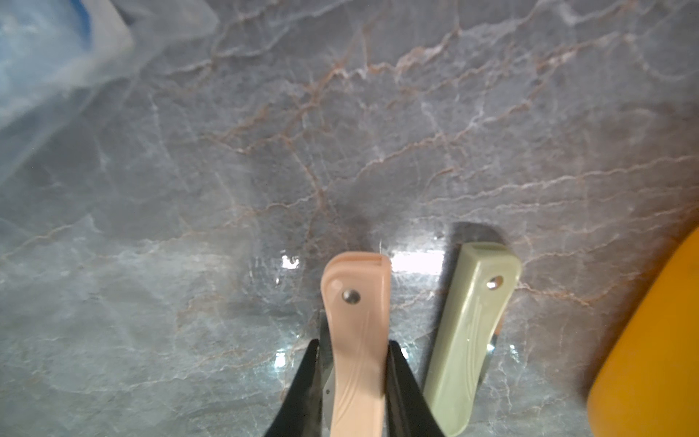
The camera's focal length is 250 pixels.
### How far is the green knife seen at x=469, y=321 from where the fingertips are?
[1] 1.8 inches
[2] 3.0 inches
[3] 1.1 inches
1

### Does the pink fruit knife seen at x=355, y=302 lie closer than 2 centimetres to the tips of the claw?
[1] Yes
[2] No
2

